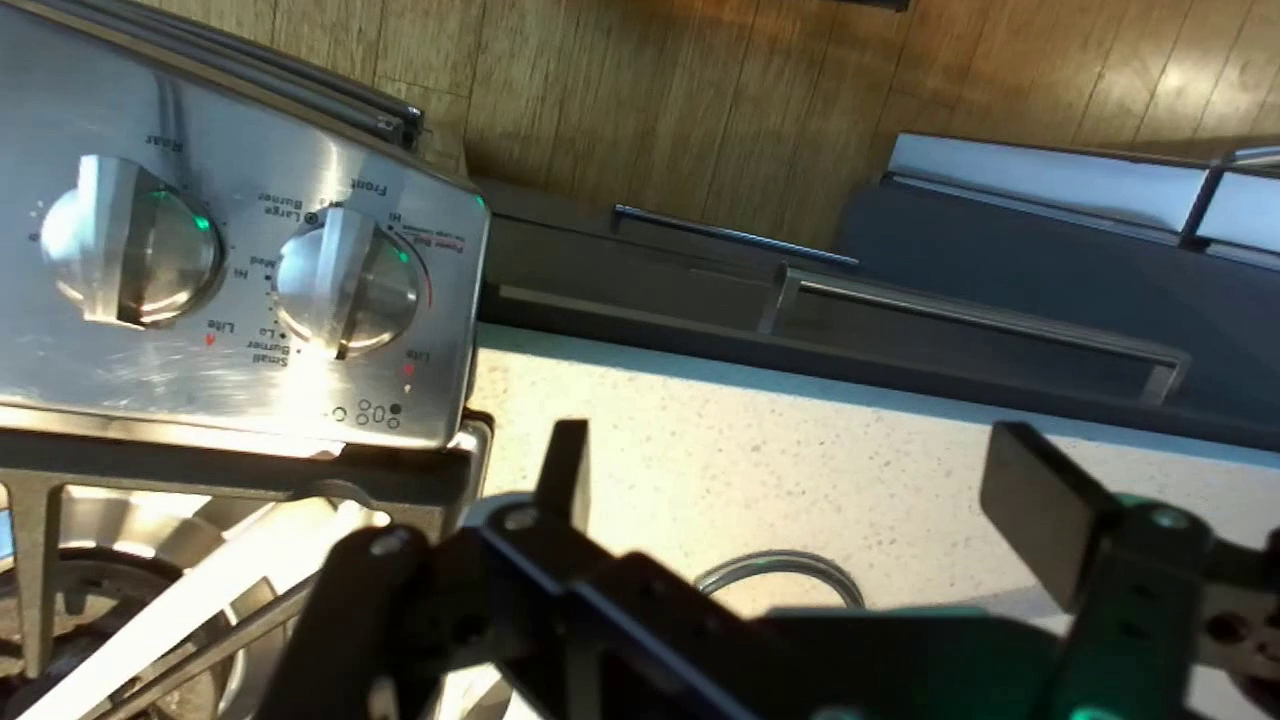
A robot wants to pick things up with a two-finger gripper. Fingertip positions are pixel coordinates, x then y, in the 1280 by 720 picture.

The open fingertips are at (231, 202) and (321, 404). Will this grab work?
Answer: No

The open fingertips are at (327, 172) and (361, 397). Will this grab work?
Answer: Yes

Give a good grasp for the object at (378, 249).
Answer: [[338, 387], [352, 185]]

